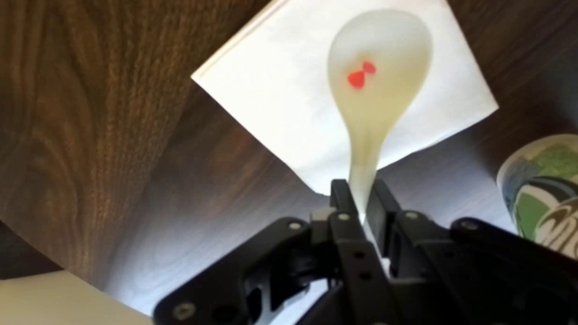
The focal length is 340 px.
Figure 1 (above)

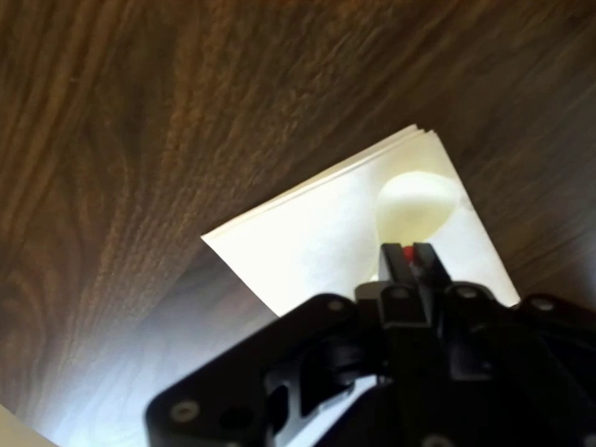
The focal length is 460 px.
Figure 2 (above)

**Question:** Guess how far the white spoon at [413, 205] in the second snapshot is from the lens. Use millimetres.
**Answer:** It's 208 mm away.

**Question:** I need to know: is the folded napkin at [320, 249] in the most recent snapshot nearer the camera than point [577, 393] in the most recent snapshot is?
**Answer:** nope

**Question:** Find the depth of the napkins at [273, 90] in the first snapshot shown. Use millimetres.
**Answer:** 196 mm or so.

